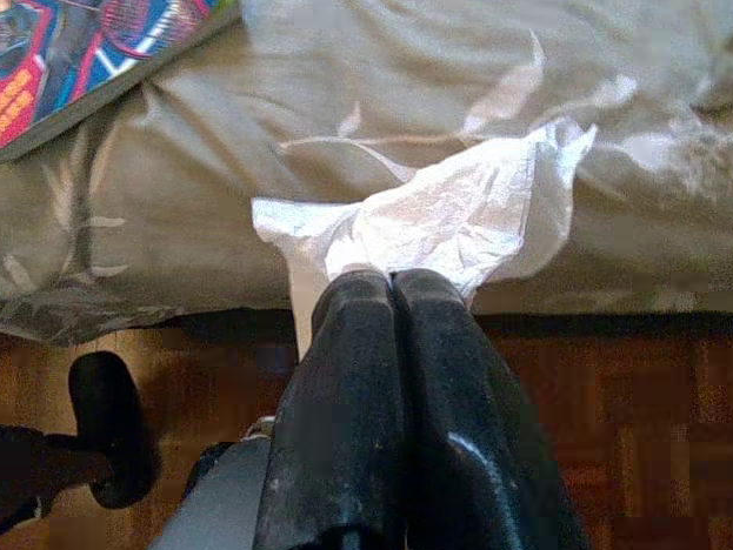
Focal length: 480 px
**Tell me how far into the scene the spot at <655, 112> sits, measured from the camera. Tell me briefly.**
In camera coordinates, the spot at <655, 112> has a depth of 0.279m.

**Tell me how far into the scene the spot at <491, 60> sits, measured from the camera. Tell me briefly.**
In camera coordinates, the spot at <491, 60> has a depth of 0.270m.

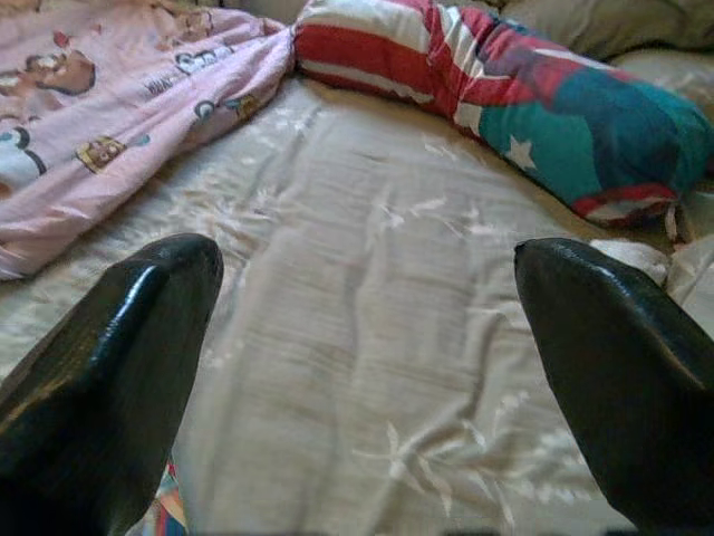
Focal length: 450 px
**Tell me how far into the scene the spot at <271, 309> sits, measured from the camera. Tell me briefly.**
In camera coordinates, the spot at <271, 309> has a depth of 0.518m.

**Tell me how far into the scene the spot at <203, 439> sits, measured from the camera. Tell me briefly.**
In camera coordinates, the spot at <203, 439> has a depth of 0.394m.

